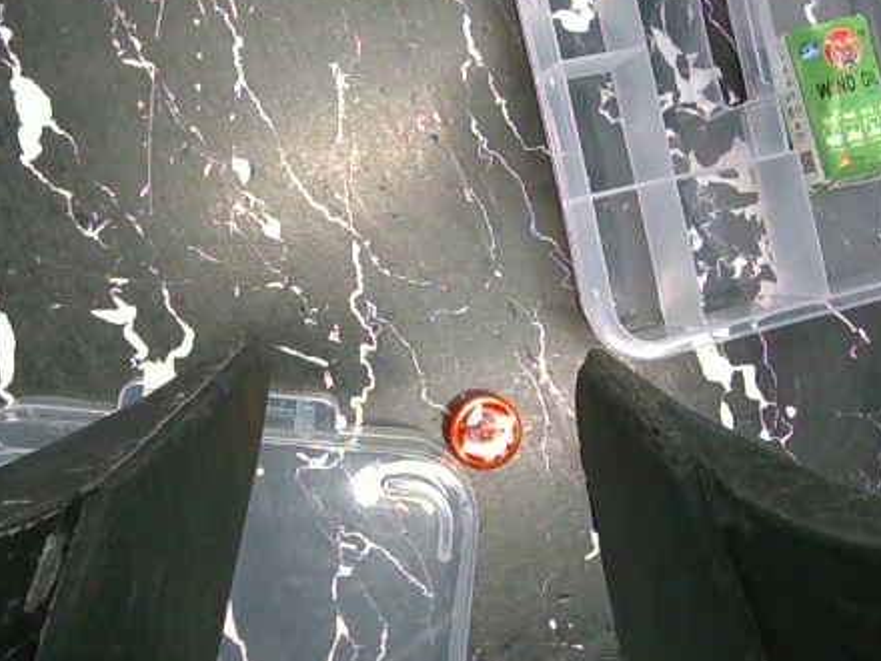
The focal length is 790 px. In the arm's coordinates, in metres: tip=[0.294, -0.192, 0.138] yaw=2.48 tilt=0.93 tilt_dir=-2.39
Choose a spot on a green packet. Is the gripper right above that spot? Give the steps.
Green packet: pixel (843, 131)
Spot straight below the gripper: (350, 336)
Error right in the image ≈ 0.171 m
Error up in the image ≈ 0.072 m
Image right, in the arm's axes = (cos(yaw), sin(yaw)) = (cos(2.48), sin(2.48)) = (-0.789, 0.614)
Image up, in the arm's axes = (-sin(yaw), cos(yaw)) = (-0.614, -0.789)
Move = error right * image right + error up * image up = 0.171 * (-0.789, 0.614) + 0.072 * (-0.614, -0.789) = (-0.179, 0.048) m
Goal = tip + move = (0.294, -0.192) + (-0.179, 0.048) = (0.115, -0.144) m
Length of the move = sqrt((-0.179)^2 + 0.048^2) = 0.185 m
Lined up (within 0.02 m)? 0.185 >= 0.02, so no
